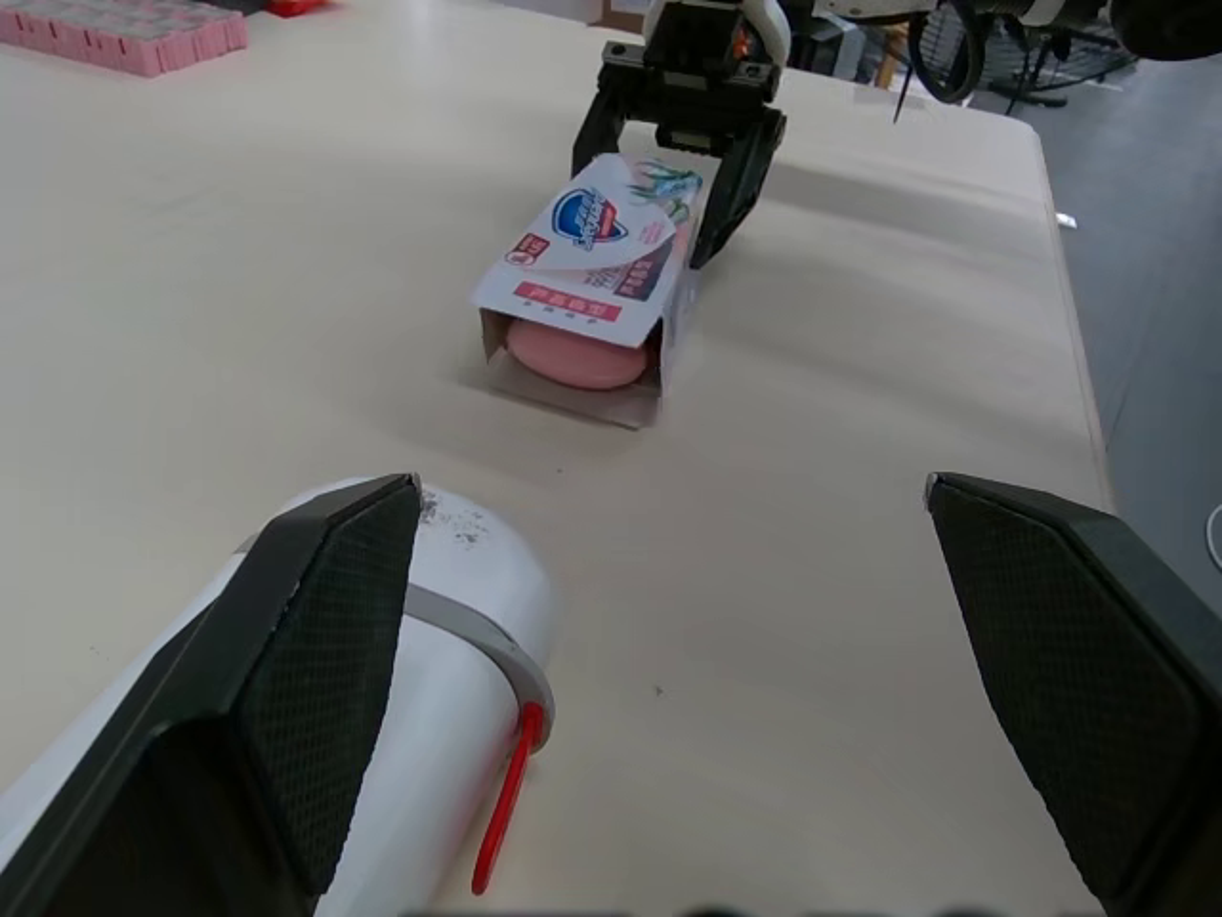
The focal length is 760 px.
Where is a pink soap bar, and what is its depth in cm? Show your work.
Location: (573, 360)
Opposite edges: (506, 345), (643, 373)
Size in the image = √((643 − 506)² + (373 − 345)²) = 140 px
True size ≈ 4.5 cm
Depth = focal length × true size / size in the image = 760 × 4.5 / 140 = 24.4 cm
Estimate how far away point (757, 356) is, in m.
0.29
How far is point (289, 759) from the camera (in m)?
0.06
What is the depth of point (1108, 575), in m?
0.07
